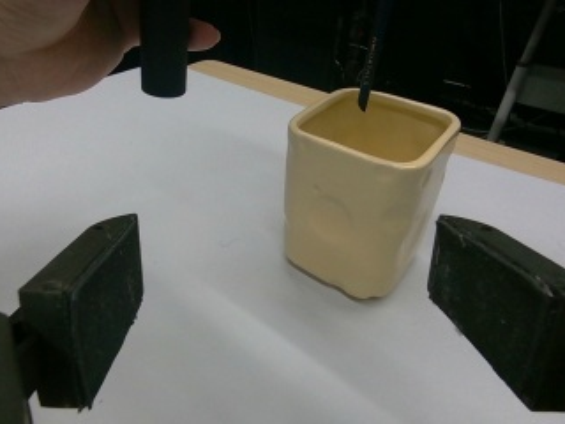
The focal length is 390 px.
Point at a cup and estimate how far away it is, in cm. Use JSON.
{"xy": [368, 156], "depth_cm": 19.1}
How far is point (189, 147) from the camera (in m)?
0.424
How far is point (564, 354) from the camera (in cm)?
6.5
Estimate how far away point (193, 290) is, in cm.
26.7
